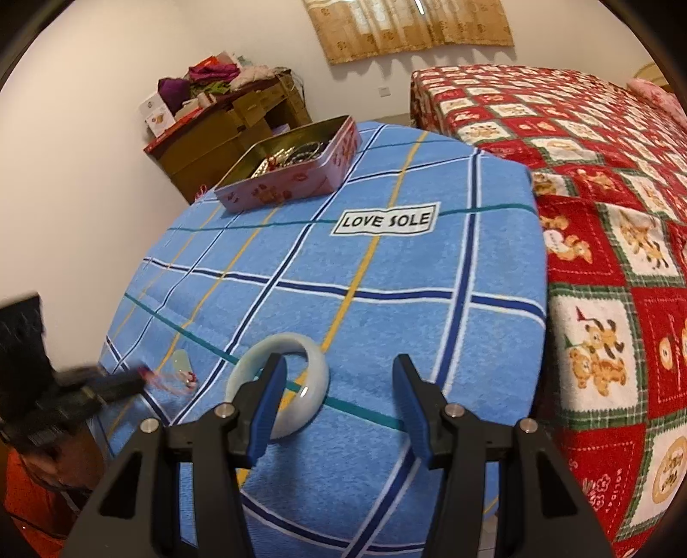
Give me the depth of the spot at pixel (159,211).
roughly 1.212 metres
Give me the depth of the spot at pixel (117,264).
roughly 0.954 metres
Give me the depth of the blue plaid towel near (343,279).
roughly 0.199 metres
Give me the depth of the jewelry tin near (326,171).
roughly 0.276 metres
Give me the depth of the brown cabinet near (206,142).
roughly 1.072 metres
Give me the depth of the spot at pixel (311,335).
roughly 0.179 metres
